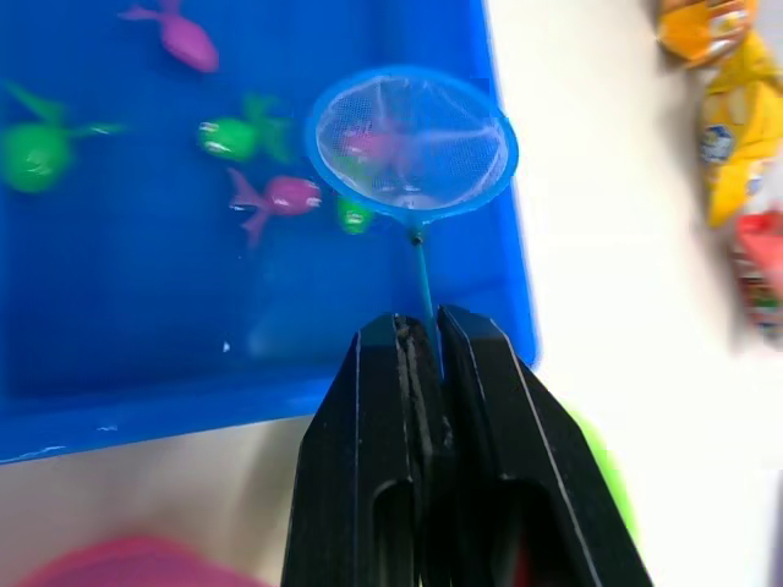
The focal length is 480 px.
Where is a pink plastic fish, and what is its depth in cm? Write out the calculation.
Position in the image: (289, 196)
Opposite edges: (241, 208), (306, 180)
Size in the image = √((306 - 241)² + (208 - 180)²) = 71 px
True size ≈ 3.1 cm
Depth = focal length · true size / size in the image = 480 · 3.1 / 71 = 21.0 cm
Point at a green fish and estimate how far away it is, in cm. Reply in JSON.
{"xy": [37, 147], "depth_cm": 16.2}
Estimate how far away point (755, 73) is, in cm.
41.8
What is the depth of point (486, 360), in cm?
7.0
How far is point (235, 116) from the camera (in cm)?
21.0
